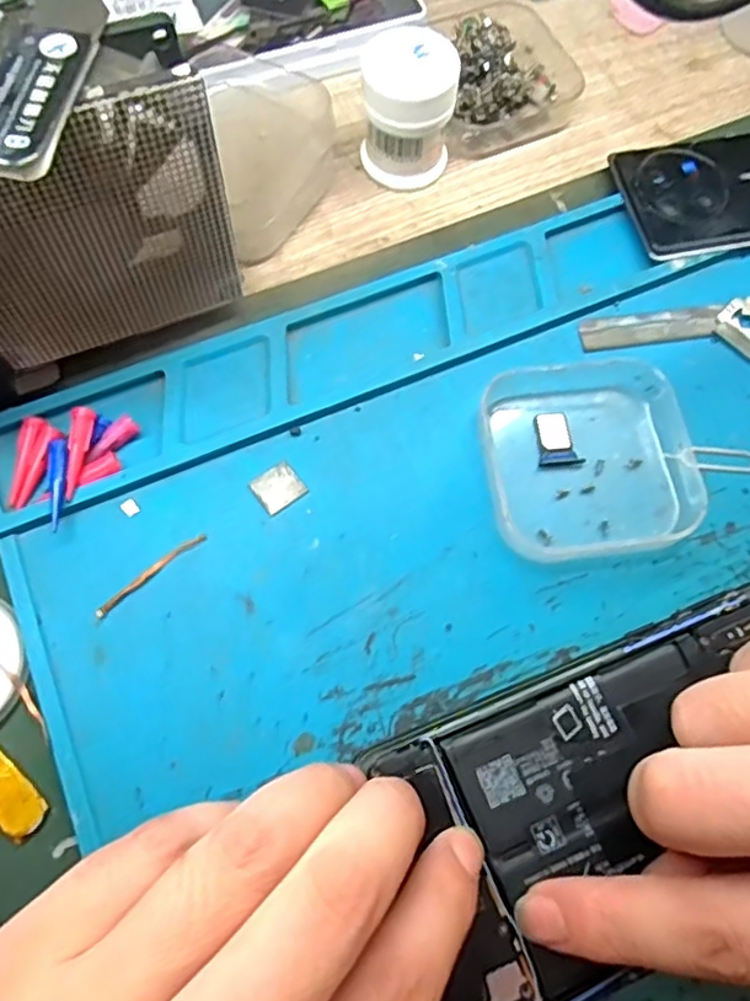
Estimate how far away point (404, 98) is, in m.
0.24
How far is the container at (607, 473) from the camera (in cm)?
21.8
